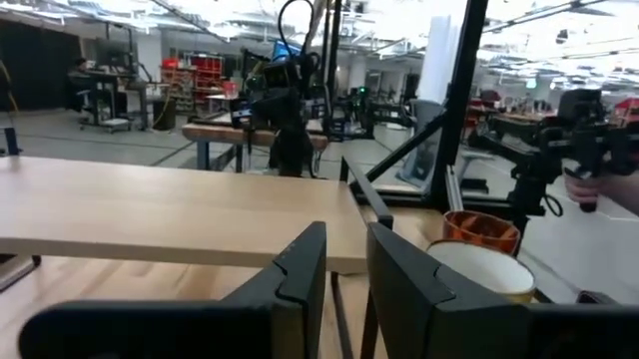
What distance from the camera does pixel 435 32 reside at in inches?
135.16

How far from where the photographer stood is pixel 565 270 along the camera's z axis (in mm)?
2185

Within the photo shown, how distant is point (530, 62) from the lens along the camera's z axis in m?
4.181

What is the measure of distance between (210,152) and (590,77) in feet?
15.288

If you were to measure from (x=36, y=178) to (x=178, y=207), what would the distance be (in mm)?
161

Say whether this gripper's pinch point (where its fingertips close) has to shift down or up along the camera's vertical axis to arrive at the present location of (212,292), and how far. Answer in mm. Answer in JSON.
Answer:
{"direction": "down", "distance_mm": 121}

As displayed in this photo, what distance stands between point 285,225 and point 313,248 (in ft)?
0.631

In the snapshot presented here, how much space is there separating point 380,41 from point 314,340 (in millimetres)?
4678

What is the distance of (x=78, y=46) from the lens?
4502 millimetres

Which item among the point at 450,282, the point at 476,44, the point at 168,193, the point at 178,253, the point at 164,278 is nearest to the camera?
the point at 450,282

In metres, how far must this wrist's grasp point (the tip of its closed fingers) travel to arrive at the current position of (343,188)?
0.272

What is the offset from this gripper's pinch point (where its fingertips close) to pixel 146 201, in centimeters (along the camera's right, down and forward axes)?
(-16.8, -0.1, 17.9)

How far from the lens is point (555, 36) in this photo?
403.7cm

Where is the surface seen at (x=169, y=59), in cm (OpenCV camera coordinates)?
(-221.4, -178.5, 466.3)

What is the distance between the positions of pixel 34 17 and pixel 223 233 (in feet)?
18.479

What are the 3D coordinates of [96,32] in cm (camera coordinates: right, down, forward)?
(-315.8, -210.0, 447.9)

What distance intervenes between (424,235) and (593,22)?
4921 millimetres

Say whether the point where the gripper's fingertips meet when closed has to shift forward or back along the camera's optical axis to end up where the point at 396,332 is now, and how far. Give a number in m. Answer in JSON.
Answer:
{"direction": "back", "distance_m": 0.034}

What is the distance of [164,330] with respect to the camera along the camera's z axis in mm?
34

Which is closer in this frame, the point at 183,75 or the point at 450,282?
the point at 450,282

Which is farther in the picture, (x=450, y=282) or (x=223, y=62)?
(x=223, y=62)

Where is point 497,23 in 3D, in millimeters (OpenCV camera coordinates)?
(2259, -2038, 4105)

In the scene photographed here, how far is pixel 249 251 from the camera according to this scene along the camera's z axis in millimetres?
227

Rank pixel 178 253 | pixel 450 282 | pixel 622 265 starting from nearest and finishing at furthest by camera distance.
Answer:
pixel 450 282, pixel 178 253, pixel 622 265

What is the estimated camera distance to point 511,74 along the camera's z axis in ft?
13.980

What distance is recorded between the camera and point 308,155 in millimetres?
763

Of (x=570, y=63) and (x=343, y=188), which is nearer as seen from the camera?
(x=343, y=188)
